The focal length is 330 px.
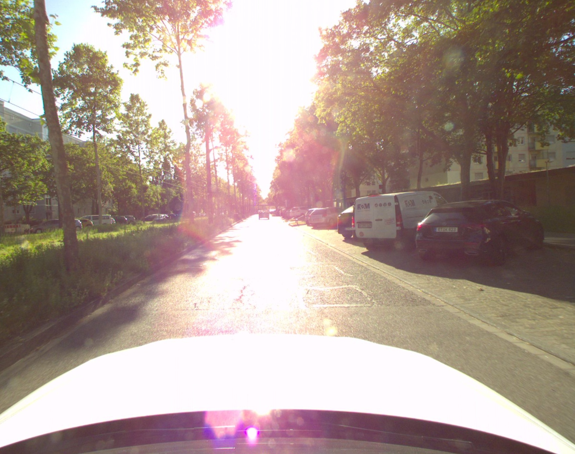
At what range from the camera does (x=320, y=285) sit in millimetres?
6748

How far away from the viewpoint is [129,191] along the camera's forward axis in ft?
191

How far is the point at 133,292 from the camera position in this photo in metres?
6.16

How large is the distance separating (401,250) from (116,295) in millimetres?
8469

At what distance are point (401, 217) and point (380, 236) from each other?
3.04 feet

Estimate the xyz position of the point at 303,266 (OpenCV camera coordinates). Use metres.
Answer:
(0.36, 1.02, 8.86)

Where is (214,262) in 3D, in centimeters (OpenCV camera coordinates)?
(-219, 103, 955)

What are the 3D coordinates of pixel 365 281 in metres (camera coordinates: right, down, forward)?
(1.56, 1.10, 7.09)

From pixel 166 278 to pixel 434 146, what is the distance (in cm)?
3385

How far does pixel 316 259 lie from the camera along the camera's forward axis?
1020cm

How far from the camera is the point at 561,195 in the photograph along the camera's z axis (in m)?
35.2

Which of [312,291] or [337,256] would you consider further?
[337,256]

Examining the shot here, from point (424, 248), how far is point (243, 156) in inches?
1897

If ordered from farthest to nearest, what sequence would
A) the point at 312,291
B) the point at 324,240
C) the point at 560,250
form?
the point at 324,240
the point at 560,250
the point at 312,291

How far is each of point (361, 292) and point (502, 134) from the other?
33.3 metres

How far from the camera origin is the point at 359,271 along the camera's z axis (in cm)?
820

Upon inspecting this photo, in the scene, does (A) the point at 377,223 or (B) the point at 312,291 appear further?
(A) the point at 377,223

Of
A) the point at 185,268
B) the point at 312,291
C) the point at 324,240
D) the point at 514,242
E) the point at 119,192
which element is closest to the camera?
the point at 312,291

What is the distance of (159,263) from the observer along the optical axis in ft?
28.5

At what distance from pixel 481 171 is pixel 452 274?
5700 centimetres

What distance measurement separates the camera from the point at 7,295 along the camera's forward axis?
5135 mm

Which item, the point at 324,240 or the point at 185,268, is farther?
the point at 324,240

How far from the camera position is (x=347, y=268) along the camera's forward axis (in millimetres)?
8472
